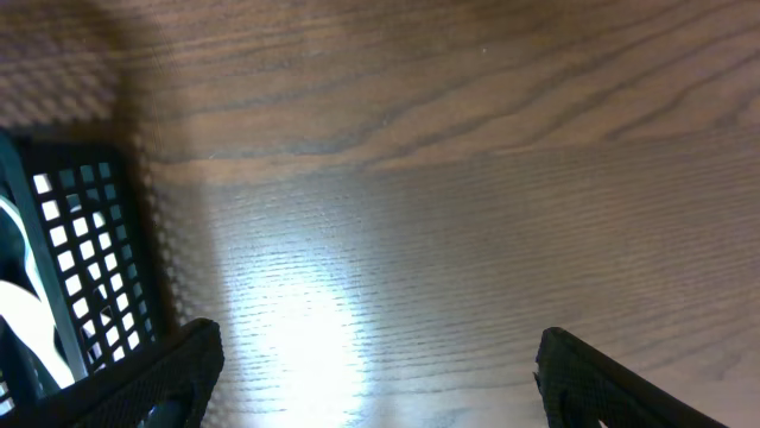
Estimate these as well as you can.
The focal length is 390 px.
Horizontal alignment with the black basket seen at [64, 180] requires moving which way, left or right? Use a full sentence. With the gripper as reference, the black basket seen at [64, 180] sits to the left.
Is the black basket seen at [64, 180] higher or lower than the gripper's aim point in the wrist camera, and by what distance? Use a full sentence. The gripper's vertical error to the black basket seen at [64, 180], expressed in its own frame, is 0.010 meters up.
